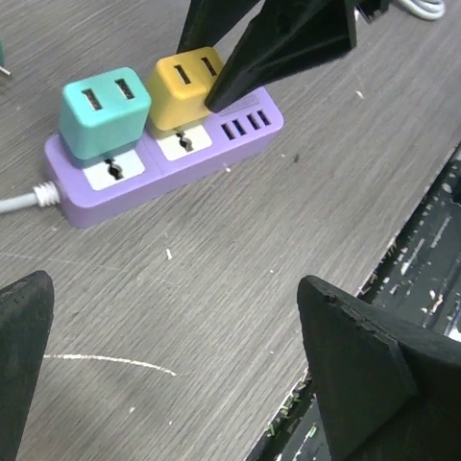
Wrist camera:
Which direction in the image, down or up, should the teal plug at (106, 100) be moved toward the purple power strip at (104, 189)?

Down

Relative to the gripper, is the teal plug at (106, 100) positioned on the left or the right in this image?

Left

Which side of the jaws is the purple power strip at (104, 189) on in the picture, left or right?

Left

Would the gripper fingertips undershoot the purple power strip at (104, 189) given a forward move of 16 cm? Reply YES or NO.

NO

